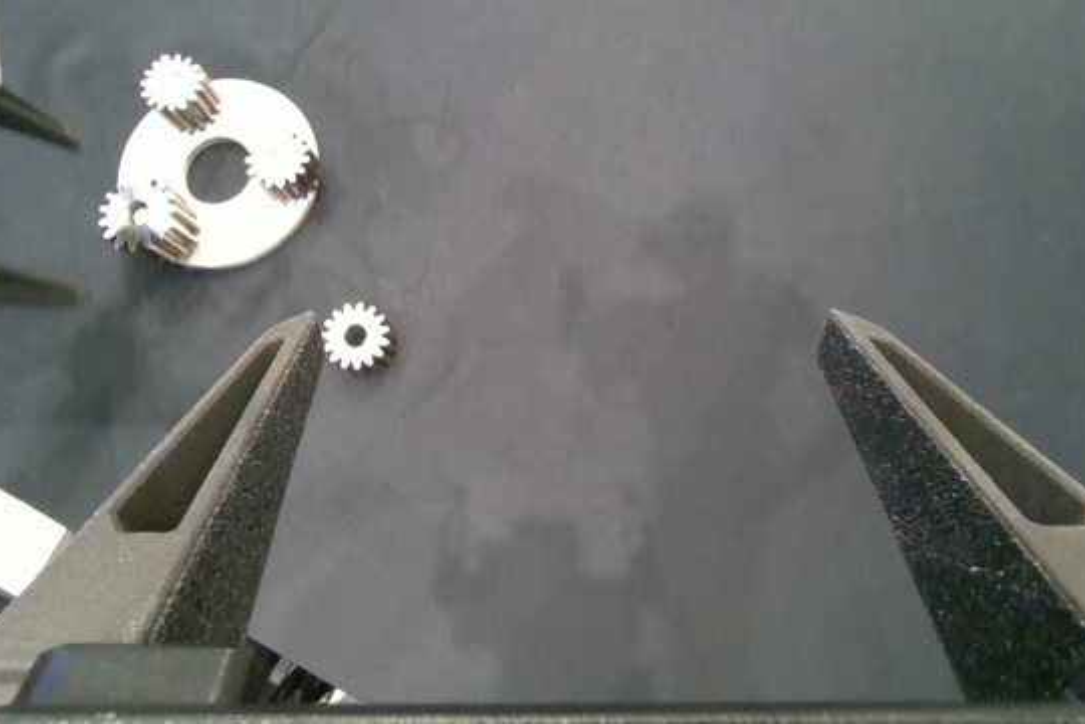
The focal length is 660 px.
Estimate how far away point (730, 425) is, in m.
0.41
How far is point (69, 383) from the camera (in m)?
0.43
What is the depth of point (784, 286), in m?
0.42
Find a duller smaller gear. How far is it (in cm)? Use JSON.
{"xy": [286, 163], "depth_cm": 41.2}
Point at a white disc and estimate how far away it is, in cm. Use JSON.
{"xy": [250, 222], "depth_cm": 43.7}
